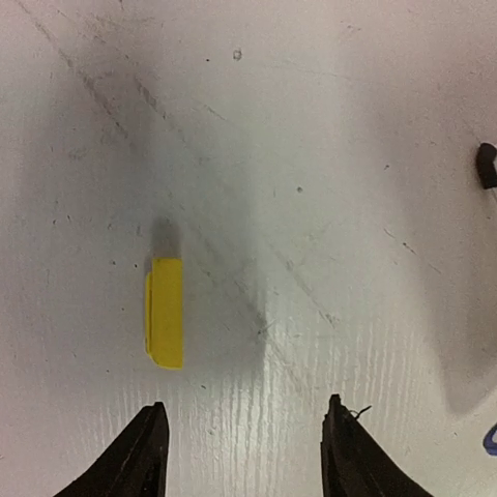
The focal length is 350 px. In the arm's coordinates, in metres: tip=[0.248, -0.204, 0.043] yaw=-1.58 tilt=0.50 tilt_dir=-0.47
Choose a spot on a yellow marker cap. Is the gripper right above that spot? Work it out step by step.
Yellow marker cap: pixel (165, 314)
Where the gripper would land: (223, 367)
Offset right in the image ≈ -0.023 m
Offset up in the image ≈ 0.024 m
Image right, in the arm's axes = (cos(yaw), sin(yaw)) = (cos(-1.58), sin(-1.58)) = (-0.009, -1.000)
Image up, in the arm's axes = (-sin(yaw), cos(yaw)) = (1.000, -0.009)
Move = offset right · image right + offset up · image up = -0.023 · (-0.009, -1.000) + 0.024 · (1.000, -0.009) = (0.024, 0.023) m
New position = tip + move = (0.248, -0.204) + (0.024, 0.023) = (0.272, -0.181) m
Distance to move = √(0.024² + 0.023²) = 0.033 m
Lined up (within 0.02 m)? 0.033 ≥ 0.02, so no
